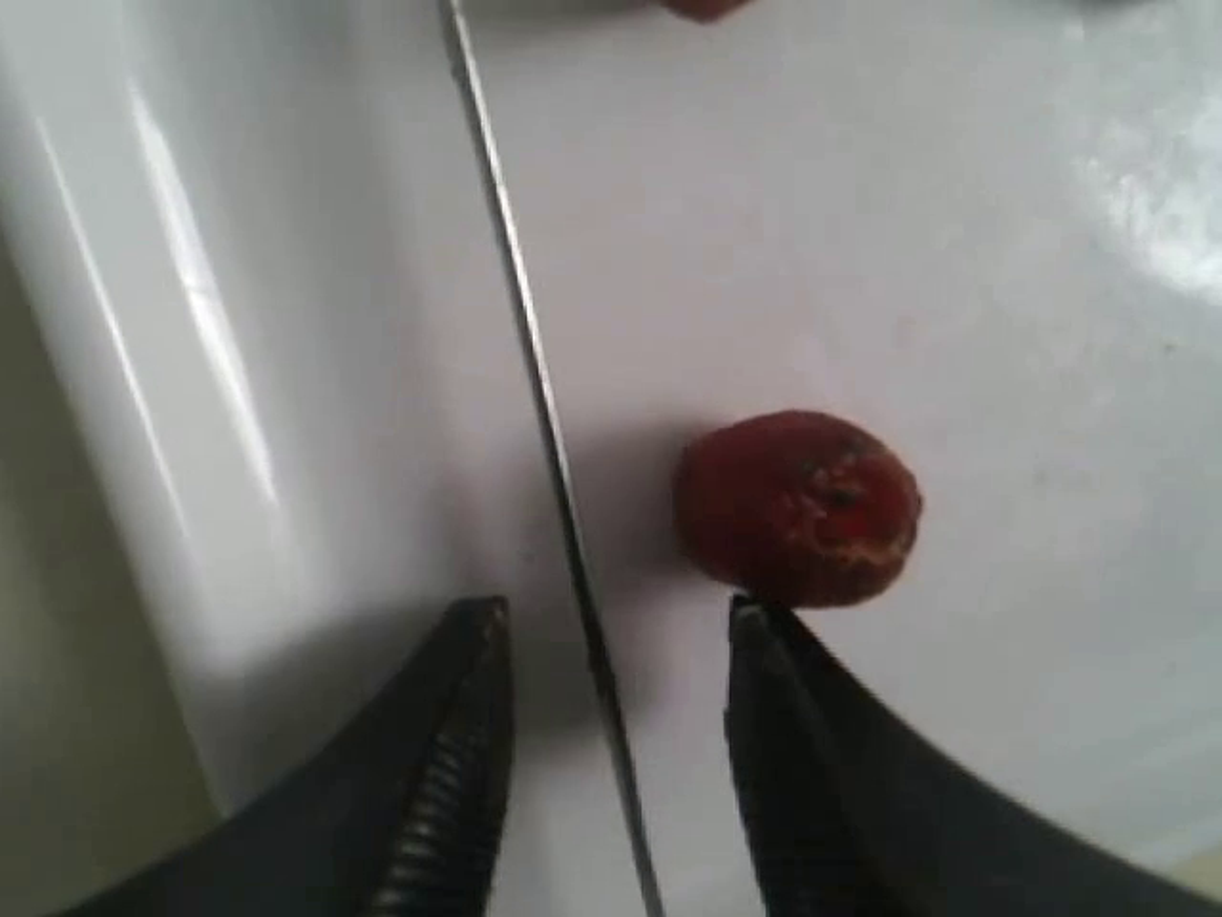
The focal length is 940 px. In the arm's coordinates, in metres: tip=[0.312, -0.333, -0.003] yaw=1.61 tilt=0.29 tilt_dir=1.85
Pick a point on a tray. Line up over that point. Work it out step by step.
Tray: pixel (993, 251)
Spot straight below the gripper: (601, 631)
Gap right in the image ~ 0.057 m
Gap up in the image ~ 0.049 m
Image right, in the arm's axes = (cos(yaw), sin(yaw)) = (cos(1.61), sin(1.61)) = (-0.039, 0.999)
Image up, in the arm's axes = (-sin(yaw), cos(yaw)) = (-0.999, -0.039)
Move = gap right * image right + gap up * image up = 0.057 * (-0.039, 0.999) + 0.049 * (-0.999, -0.039) = (-0.051, 0.055) m
Goal = tip + move = (0.312, -0.333) + (-0.051, 0.055) = (0.261, -0.278) m
Distance to move = sqrt((-0.051)**2 + 0.055**2) = 0.075 m
Already lined up (within 0.02 m)? 0.075 >= 0.02, so no
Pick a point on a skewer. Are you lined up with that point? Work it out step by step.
Skewer: pixel (539, 383)
Spot straight below the gripper: (601, 631)
Gap right in the image ~ -0.008 m
Gap up in the image ~ 0.034 m
Image right, in the arm's axes = (cos(yaw), sin(yaw)) = (cos(1.61), sin(1.61)) = (-0.039, 0.999)
Image up, in the arm's axes = (-sin(yaw), cos(yaw)) = (-0.999, -0.039)
Move = gap right * image right + gap up * image up = -0.008 * (-0.039, 0.999) + 0.034 * (-0.999, -0.039) = (-0.034, -0.009) m
Goal = tip + move = (0.312, -0.333) + (-0.034, -0.009) = (0.278, -0.342) m
Distance to move = sqrt((-0.034)**2 + (-0.009)**2) = 0.035 m
Lined up (within 0.02 m)? 0.035 >= 0.02, so no
